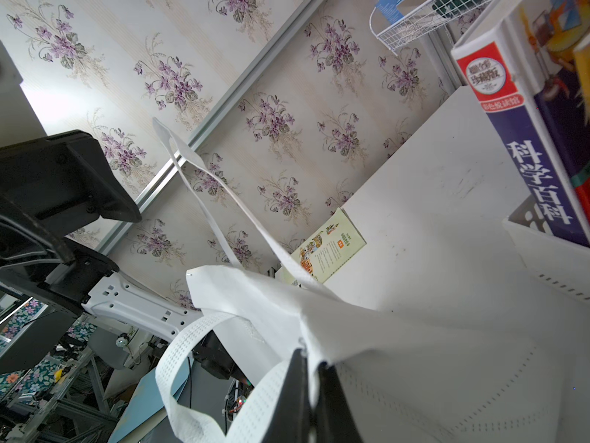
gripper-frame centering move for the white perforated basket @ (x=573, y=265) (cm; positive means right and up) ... 22.4, -3.7
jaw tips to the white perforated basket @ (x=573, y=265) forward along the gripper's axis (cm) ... 11.0
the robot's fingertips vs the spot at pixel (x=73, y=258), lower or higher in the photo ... lower
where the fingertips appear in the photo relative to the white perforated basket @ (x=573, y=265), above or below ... below
